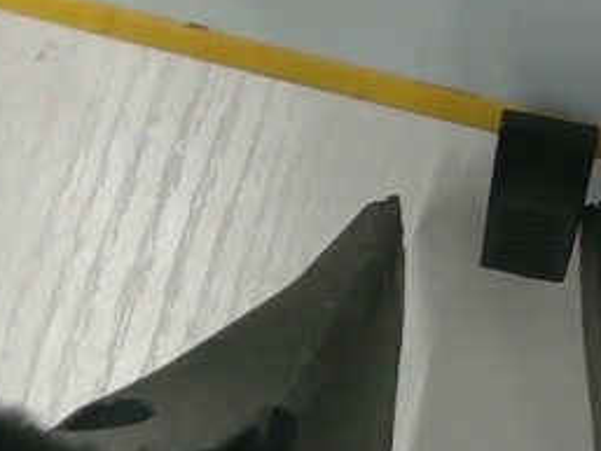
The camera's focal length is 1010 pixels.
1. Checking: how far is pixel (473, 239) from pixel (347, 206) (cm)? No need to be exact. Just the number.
2
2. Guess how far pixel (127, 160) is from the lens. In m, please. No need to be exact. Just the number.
0.18
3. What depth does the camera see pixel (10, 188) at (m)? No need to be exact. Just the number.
0.18
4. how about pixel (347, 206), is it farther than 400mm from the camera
nope
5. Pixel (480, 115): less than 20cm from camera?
yep
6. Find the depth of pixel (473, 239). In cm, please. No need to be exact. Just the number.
17
